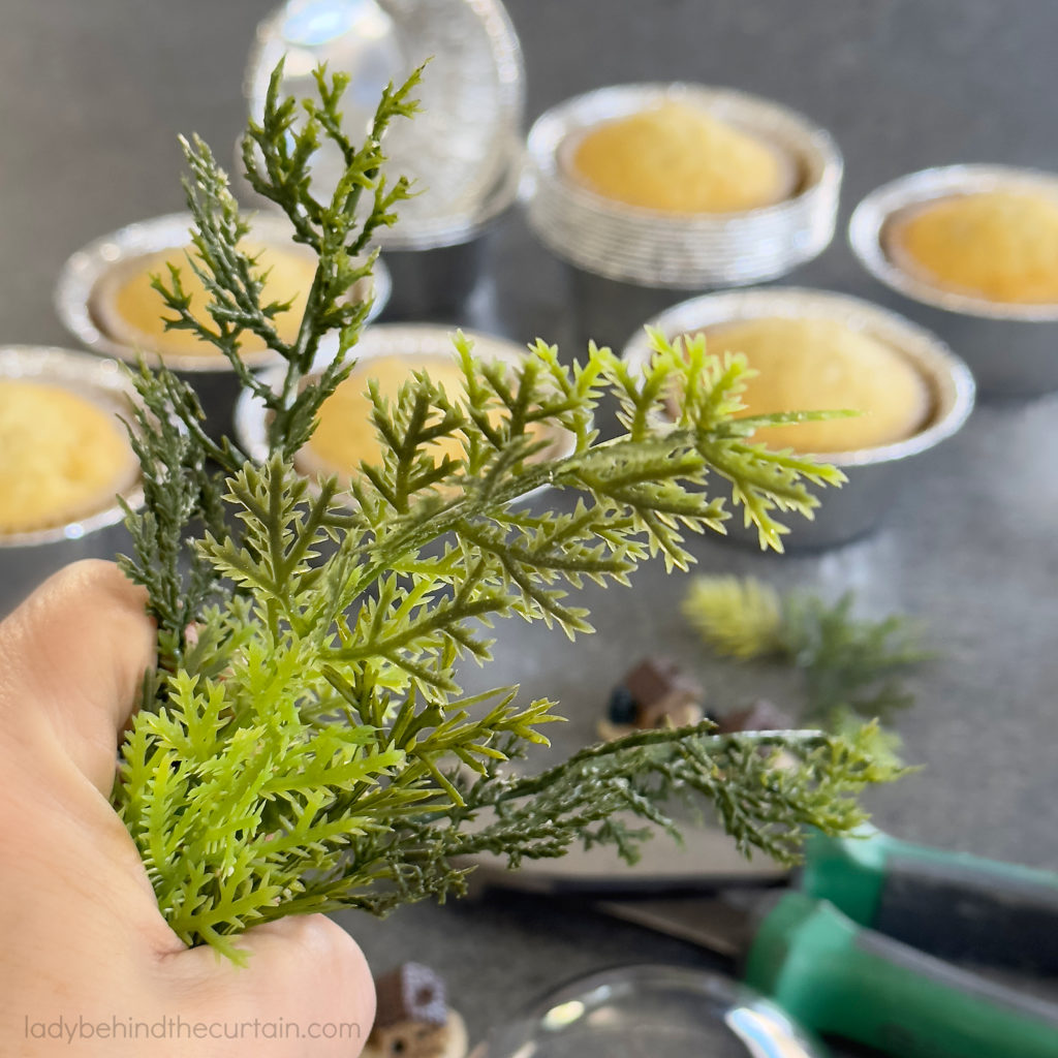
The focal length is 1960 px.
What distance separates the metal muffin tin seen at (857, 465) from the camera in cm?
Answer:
44.0cm
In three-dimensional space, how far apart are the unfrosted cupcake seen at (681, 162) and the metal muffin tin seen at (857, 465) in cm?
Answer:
13.6cm
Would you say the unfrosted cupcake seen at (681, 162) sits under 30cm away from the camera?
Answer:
no
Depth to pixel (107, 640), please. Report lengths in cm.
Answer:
24.3cm
